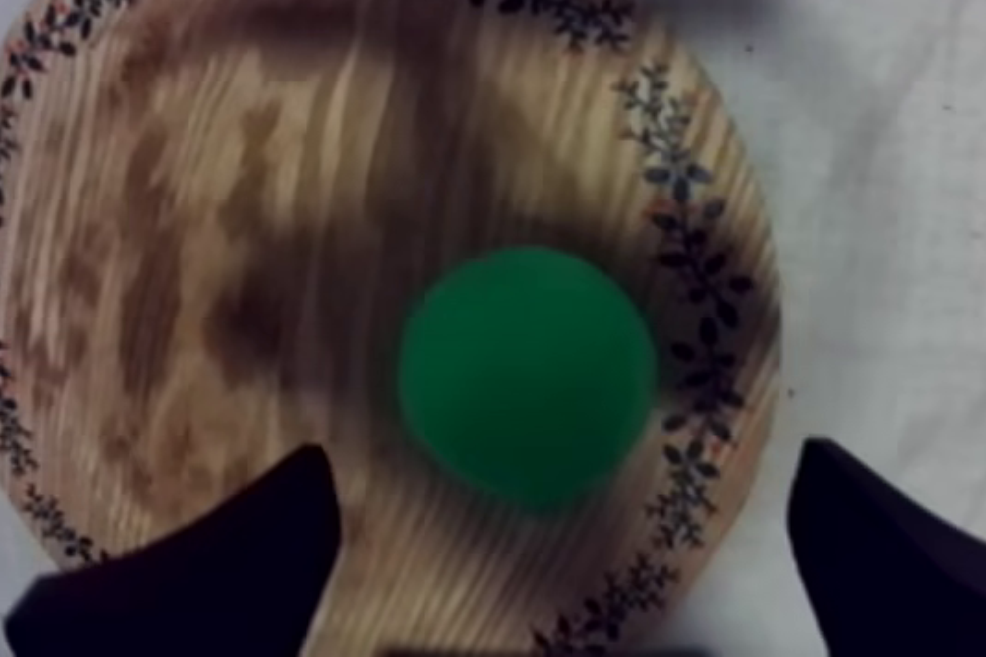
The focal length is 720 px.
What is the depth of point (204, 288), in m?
0.205
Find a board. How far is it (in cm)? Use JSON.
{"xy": [213, 277], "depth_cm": 20.4}
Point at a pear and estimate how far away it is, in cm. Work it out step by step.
Location: (530, 375)
Edges: (435, 282), (618, 465)
Size in the image = √((618 − 435)² + (465 − 282)²) = 259 px
Actual size ≈ 6.1 cm
Distance = focal length × actual size / size in the image = 720 × 6.1 / 259 = 17.0 cm
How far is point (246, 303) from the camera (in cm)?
20.7
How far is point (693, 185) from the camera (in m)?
0.195
